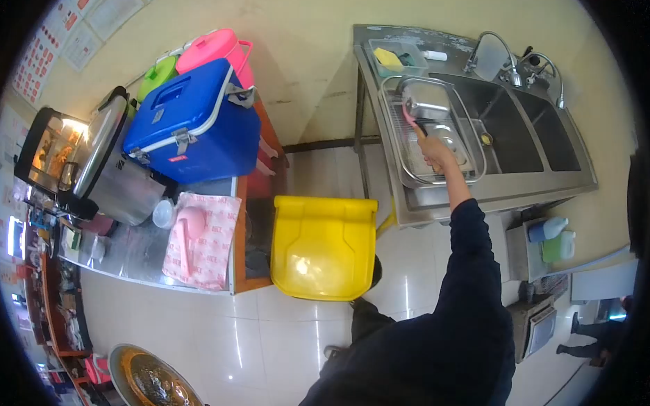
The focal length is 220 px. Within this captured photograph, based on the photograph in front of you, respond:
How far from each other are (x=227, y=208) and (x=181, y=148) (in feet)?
0.790

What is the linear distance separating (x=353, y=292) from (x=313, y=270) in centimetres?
16.7

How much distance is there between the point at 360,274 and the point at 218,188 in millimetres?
556

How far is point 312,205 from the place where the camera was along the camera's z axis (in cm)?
81.3

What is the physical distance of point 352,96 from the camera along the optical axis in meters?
1.034

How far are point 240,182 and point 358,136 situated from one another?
0.882 metres

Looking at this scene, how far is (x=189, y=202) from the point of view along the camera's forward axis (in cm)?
58.8

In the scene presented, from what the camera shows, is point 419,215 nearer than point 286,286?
Yes

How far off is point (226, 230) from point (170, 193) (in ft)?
1.144

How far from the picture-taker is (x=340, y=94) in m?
1.020

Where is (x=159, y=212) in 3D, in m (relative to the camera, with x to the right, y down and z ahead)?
(-0.536, 0.032, 0.544)

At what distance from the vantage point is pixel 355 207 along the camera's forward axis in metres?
0.808

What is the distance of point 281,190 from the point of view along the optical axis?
1.336 metres

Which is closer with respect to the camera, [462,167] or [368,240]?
[462,167]

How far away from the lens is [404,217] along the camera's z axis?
0.494 metres

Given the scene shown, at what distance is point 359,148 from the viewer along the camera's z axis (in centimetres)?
133.9

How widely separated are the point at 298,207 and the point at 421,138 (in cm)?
51.0

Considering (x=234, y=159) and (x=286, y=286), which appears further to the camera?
(x=286, y=286)

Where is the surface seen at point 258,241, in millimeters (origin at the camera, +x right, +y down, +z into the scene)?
(-393, 232, 1221)

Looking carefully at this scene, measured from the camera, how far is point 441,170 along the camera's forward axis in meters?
0.397

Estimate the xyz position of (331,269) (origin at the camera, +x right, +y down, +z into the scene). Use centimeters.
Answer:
(2.4, 23.7, 74.0)
